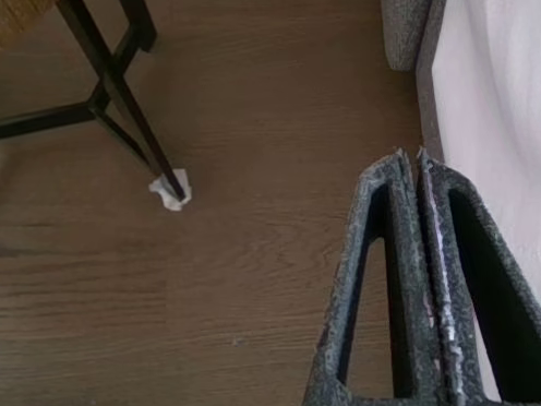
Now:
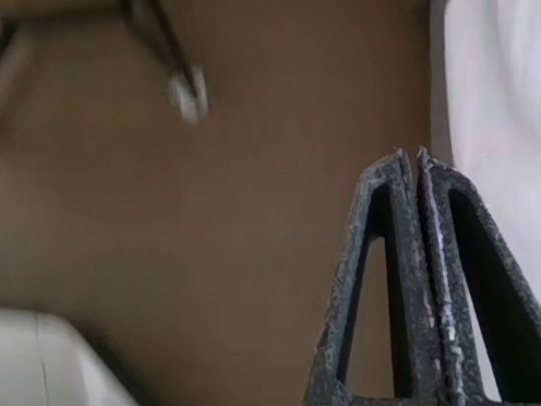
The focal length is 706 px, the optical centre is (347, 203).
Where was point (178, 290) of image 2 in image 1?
out of view
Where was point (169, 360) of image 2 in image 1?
out of view
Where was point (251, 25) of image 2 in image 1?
[234, 116]
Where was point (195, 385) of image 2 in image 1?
out of view
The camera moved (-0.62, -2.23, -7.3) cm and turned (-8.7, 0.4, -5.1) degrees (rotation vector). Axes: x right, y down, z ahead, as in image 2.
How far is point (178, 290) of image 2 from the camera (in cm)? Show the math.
In image 1: out of view, so can't triangulate
Depth ≈ 90.7 cm
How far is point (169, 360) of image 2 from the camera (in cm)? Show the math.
In image 1: out of view, so can't triangulate
Depth ≈ 89.5 cm
